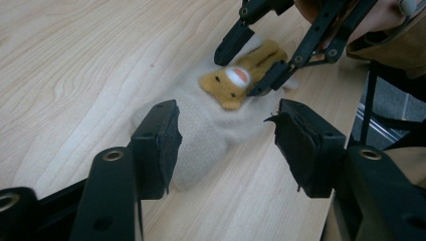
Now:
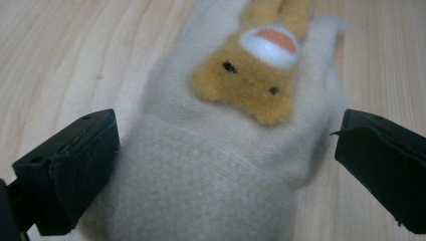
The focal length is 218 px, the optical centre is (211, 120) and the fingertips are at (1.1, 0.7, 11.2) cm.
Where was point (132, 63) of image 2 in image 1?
[172, 64]
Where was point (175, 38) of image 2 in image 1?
[199, 59]
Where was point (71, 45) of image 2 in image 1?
[143, 44]
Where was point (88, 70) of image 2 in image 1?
[148, 61]
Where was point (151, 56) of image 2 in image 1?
[184, 64]
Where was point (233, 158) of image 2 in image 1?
[206, 115]
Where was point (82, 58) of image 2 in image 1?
[146, 53]
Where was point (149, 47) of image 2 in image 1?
[184, 59]
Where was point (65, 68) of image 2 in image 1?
[136, 55]
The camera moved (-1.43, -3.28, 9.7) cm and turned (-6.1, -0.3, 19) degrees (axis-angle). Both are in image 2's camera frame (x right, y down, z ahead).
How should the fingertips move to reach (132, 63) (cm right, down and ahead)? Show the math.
Match in image 1: (172, 64)
Lens distortion: small
Without the rotation = (172, 64) rotated by (6.1, 0.3, -19) degrees = (152, 55)
Parallax in x = 152 - 132 = 20 px
Pixels from centre = 152 - 211 = -59 px
Depth = (focal length · move right - pixels from centre · move ahead) / parallax = (218 · (-1.43) - (-59) · 9.7) / 20 = (-311.74 - (-572.3)) / 20 = 260.56 / 20 = 13.0 cm
Right of the camera = (x - centre x) · depth / focal length = (132 - 211) · 13.0 / 218 = -4.7 cm
Down from the camera = (y - centre y) · depth / focal length = (63 - 120) · 13.0 / 218 = -3.4 cm
Offset = (right, down, depth) - fingertips = (-4.7, -3.4, 13.0) - (1.1, 0.7, 11.2) = (-5.8, -4.1, 1.8) cm
Between the fingers? no
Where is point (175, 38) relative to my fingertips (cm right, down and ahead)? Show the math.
Match in image 1: (199, 59)
Lens distortion: small
Without the rotation = (199, 59) rotated by (6.1, 0.3, -19) degrees = (176, 41)
Parallax in y = 41 - 38 = 3 px, too small to triangulate
Depth ≈ 14.5 cm
Right of the camera = (x - centre x) · depth / focal length = (175 - 211) · 14.5 / 218 = -2.4 cm
Down from the camera = (y - centre y) · depth / focal length = (38 - 120) · 14.5 / 218 = -5.5 cm
Offset = (right, down, depth) - fingertips = (-2.4, -5.5, 14.5) - (1.1, 0.7, 11.2) = (-3.5, -6.2, 3.3) cm
Between the fingers? no
